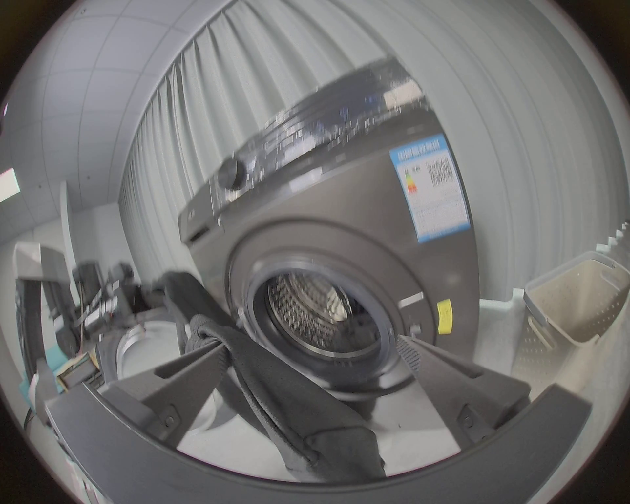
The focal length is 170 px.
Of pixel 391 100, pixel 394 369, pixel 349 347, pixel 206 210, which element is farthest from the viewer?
pixel 349 347

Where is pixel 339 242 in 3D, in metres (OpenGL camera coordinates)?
(0.033, 0.012, -0.238)

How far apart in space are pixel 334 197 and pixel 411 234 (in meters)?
0.108

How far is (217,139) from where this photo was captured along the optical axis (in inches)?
34.77

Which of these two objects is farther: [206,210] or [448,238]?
[206,210]

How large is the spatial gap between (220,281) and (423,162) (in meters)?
0.465

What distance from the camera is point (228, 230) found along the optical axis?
31.3 cm

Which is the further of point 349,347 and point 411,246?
point 349,347

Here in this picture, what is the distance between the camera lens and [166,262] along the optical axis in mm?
1631

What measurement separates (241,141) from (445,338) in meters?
1.178

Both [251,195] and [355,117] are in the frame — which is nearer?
[355,117]

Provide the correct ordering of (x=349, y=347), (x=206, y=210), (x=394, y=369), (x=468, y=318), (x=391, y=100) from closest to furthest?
1. (x=391, y=100)
2. (x=468, y=318)
3. (x=394, y=369)
4. (x=206, y=210)
5. (x=349, y=347)

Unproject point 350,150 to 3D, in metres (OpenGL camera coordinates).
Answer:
(0.041, 0.122, -0.186)

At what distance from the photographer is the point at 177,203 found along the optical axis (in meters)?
1.200

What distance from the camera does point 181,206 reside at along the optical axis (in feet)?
3.852

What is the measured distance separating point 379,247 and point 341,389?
369mm

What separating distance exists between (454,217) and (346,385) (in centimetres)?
40.3

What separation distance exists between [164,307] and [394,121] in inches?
21.16

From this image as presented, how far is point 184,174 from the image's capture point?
3.505 feet

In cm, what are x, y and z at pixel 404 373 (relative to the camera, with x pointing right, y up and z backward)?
(16.7, -23.5, -25.9)

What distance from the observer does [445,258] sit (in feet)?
0.590

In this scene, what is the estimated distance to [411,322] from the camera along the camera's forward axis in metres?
0.229

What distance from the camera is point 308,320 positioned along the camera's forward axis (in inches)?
21.77
